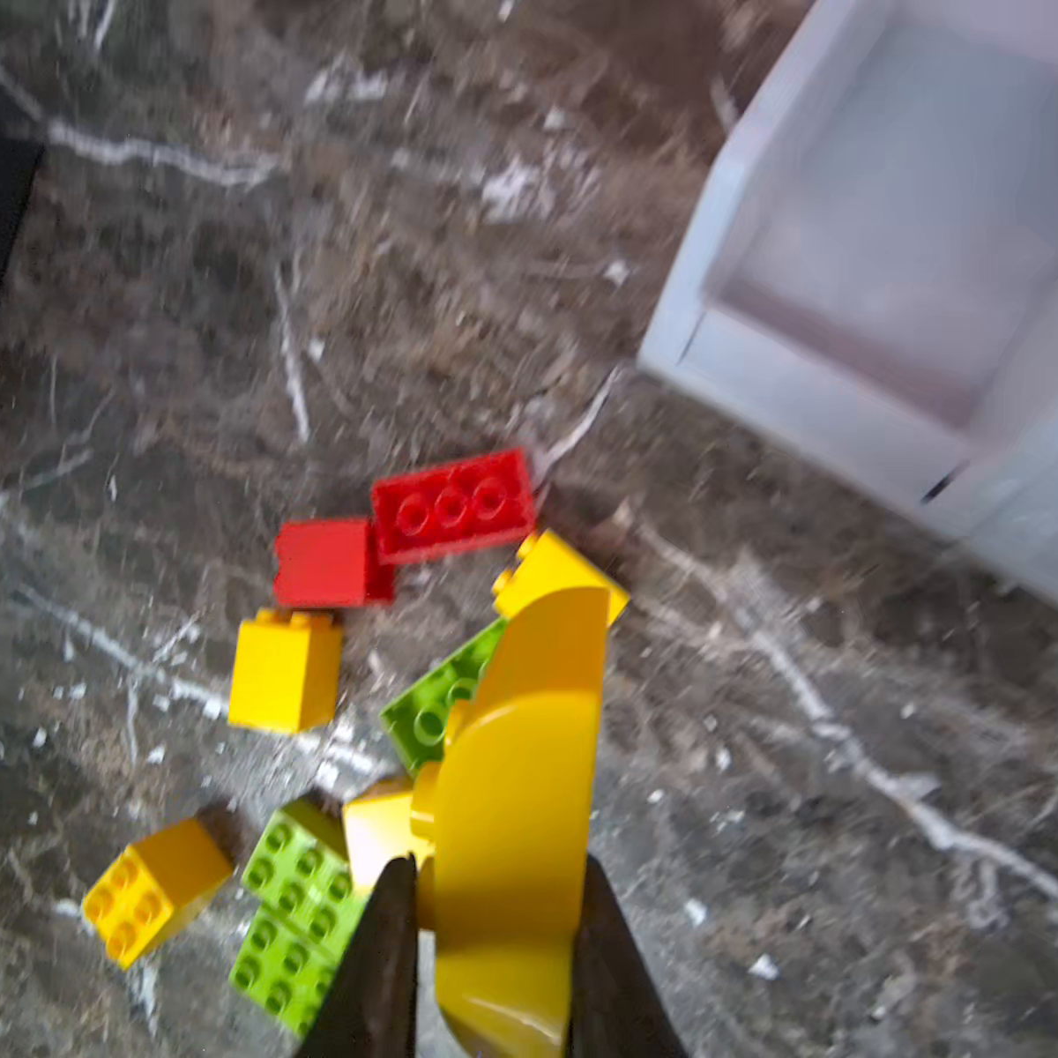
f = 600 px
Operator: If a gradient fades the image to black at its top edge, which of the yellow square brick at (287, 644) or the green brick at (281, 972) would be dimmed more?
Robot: The yellow square brick.
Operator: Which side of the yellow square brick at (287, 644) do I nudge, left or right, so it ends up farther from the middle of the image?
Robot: Right.
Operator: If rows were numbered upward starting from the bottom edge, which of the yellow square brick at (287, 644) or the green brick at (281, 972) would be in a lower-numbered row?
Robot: The green brick.
